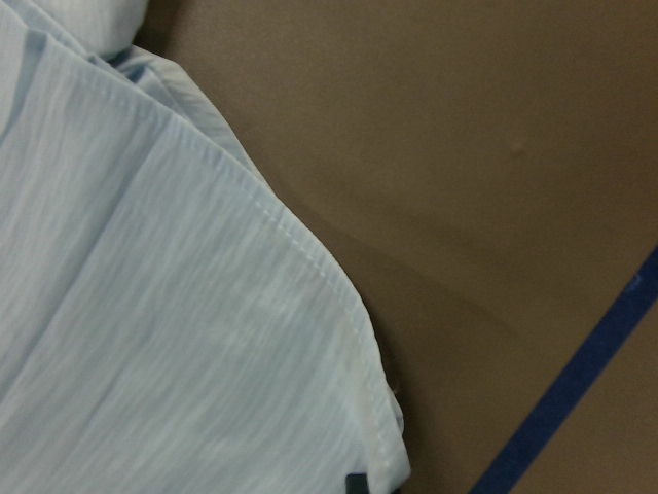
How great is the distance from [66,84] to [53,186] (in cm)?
3.6

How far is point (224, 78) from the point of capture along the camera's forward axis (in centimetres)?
17.4

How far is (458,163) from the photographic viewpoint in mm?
163

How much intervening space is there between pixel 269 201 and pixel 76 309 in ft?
0.266

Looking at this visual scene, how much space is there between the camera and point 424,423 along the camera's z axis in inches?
6.37

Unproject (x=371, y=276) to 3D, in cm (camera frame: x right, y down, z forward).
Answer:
(1.4, 1.1, 16.5)

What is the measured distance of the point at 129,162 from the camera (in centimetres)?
16.8

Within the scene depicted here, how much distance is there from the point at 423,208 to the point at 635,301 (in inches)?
2.95

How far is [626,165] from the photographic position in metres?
0.156

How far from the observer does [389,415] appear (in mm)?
150

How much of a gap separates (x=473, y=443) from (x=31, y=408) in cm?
15.8

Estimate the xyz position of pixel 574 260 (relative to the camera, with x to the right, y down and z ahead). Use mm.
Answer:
(81, 5, 157)

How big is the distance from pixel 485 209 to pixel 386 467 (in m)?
0.090

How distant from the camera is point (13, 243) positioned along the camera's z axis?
17.7 cm

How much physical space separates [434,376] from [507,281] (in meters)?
0.040

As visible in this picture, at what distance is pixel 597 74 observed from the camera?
15.8 cm

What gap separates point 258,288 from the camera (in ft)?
0.542

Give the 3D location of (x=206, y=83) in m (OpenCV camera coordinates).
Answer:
(-0.046, -0.060, 0.175)
